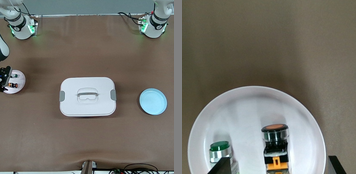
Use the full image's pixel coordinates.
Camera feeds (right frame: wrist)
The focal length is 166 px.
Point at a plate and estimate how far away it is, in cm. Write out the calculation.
Position in the image: (255, 94)
Edges: (188, 143), (324, 143)
Size in pixels = 324 - 188 = 136 px
True size ≈ 18.0 cm
Distance from the camera = focal length * true size / size in pixels = 166 * 18.0 / 136 = 22.0 cm
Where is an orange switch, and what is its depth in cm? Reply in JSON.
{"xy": [276, 153], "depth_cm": 19.7}
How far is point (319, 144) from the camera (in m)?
0.22
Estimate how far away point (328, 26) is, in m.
0.22
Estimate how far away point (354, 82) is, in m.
0.22
